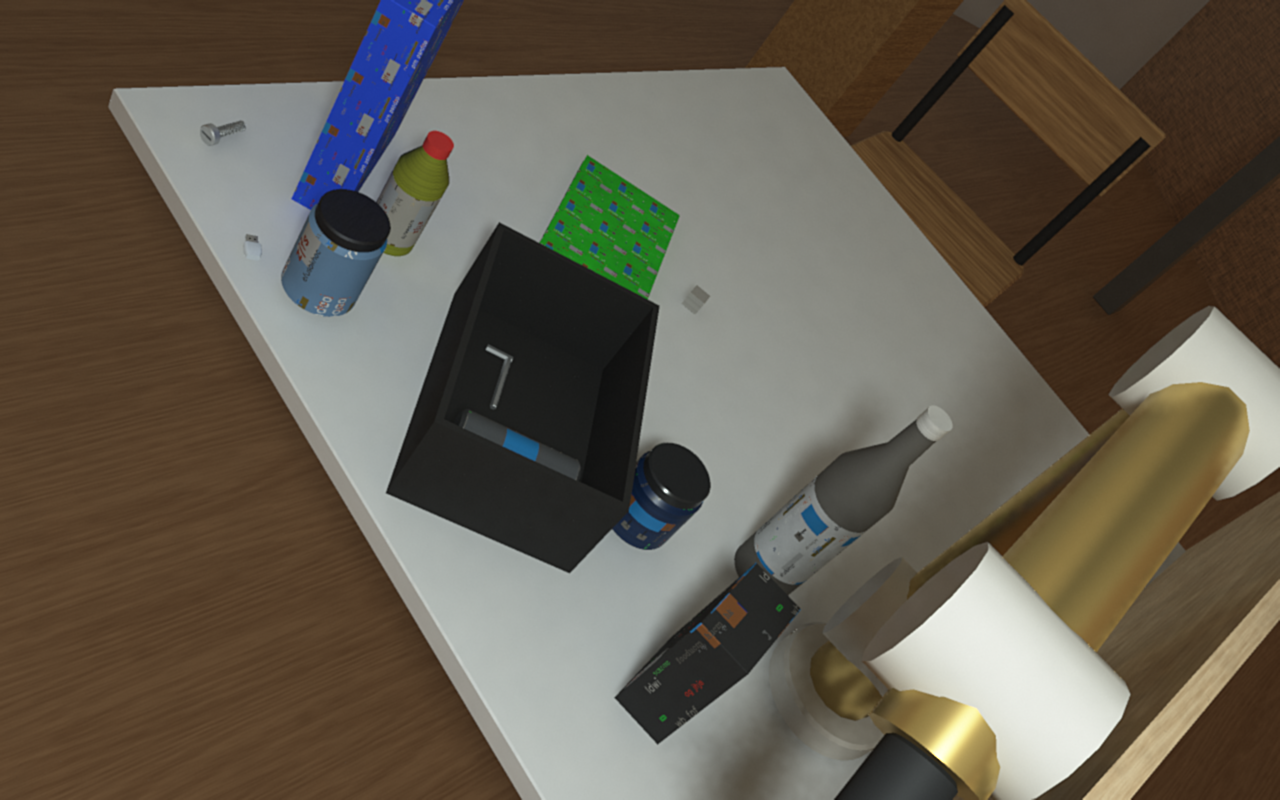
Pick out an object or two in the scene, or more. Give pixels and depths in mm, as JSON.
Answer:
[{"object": "jar", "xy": [663, 495], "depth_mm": 1201}, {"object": "bolt", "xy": [215, 132], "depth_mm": 1282}]

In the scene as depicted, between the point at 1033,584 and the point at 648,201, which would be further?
the point at 648,201

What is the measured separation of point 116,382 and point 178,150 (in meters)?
0.671

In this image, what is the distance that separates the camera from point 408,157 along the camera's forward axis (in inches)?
49.92

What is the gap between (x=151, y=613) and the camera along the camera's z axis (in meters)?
1.630

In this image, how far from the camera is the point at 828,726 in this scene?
120.5 cm

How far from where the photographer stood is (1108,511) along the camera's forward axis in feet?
2.677

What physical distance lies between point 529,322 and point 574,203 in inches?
10.08

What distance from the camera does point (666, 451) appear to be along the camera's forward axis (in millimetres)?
1232

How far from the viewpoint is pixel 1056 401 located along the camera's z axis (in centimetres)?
192.3

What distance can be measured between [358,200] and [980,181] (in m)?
3.091

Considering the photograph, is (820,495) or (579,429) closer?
(820,495)

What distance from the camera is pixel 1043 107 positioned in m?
2.451

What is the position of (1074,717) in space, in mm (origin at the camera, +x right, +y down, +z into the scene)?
(252, 184, 695)

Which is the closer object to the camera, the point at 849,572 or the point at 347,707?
the point at 849,572

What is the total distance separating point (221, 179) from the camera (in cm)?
127.5

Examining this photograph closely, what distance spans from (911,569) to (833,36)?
7.960 ft

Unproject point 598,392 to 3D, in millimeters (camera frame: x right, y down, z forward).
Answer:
(-48, -9, 1374)
